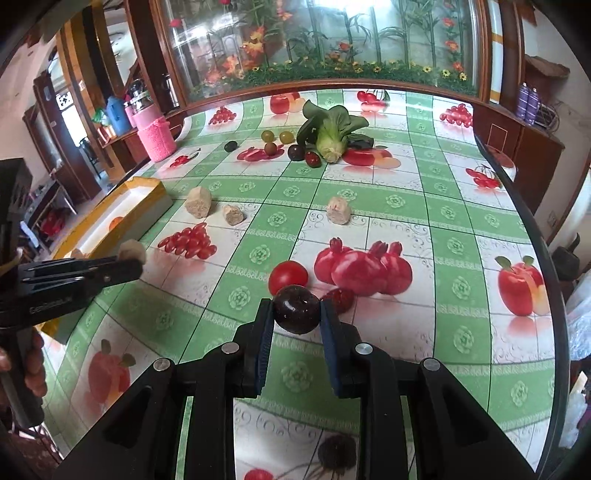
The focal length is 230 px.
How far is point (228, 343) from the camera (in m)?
0.079
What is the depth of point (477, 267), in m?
0.166
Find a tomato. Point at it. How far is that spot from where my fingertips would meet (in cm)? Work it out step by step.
Where the fingertips would meet: pixel (295, 309), depth ~ 12.9 cm
Tomato: pixel (290, 272), depth ~ 17.3 cm
Ahead = object depth - fingertip depth = 17.3 - 12.9 = 4.4 cm
Right of the fingertips ~ -0.3 cm
Down from the fingertips ~ -1.7 cm
Total distance = sqrt(ahead**2 + right**2 + down**2) = sqrt(4.4**2 + (-0.3)**2 + (-1.7)**2) = 4.7 cm
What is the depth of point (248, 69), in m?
0.984
